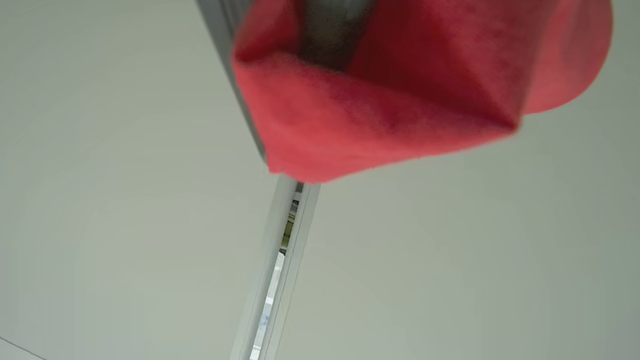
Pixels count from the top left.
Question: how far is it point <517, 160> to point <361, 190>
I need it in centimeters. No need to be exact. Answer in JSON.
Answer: {"answer_cm": 25}

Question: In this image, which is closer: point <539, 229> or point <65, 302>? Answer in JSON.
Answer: {"answer": "point <539, 229>"}

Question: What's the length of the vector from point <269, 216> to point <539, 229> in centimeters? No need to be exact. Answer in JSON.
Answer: {"answer_cm": 44}

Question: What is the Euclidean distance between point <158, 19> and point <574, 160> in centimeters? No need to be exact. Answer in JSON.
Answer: {"answer_cm": 80}

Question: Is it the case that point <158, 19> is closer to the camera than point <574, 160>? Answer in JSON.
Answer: {"answer": false}

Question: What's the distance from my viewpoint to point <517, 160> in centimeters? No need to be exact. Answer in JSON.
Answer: {"answer_cm": 58}

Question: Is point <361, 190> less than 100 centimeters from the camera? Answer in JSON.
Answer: {"answer": true}

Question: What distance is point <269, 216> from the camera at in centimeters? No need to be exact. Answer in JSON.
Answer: {"answer_cm": 64}

